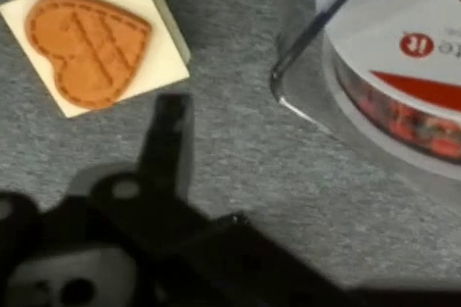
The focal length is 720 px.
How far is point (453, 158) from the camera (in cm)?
19.0
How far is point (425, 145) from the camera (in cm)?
19.1
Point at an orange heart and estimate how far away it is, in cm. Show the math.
Pixel: (85, 32)
Edges: (26, 24), (134, 72)
Span in the image = √((134 − 26)² + (72 − 24)²) = 118 px
True span ≈ 4.1 cm
Distance = focal length × true span / span in the image = 720 × 4.1 / 118 = 25.0 cm
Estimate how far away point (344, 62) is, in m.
0.20
